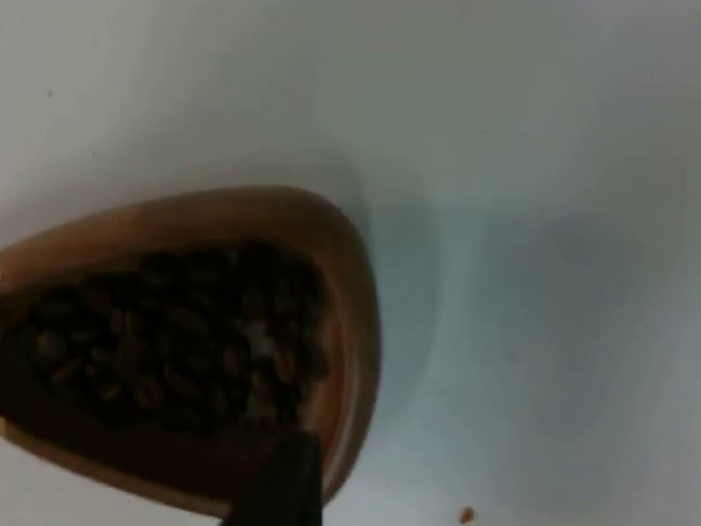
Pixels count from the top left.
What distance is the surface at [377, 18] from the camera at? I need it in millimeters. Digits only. 156
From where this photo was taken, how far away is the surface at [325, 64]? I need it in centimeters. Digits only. 15.7
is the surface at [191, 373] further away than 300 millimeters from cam no
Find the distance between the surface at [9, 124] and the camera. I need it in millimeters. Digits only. 158
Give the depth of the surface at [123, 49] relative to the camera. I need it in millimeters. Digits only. 156
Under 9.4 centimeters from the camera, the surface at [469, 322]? no
